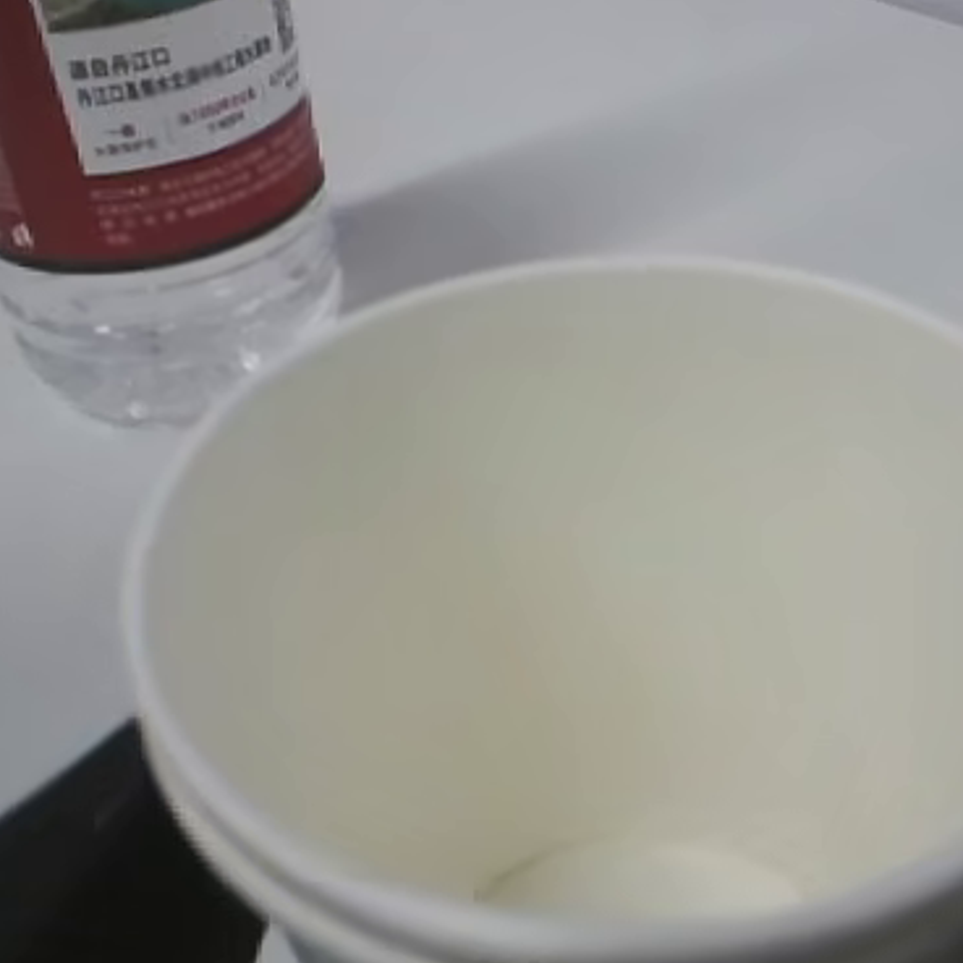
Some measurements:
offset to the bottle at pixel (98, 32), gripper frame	0.081 m left, 0.050 m up and 0.112 m forward
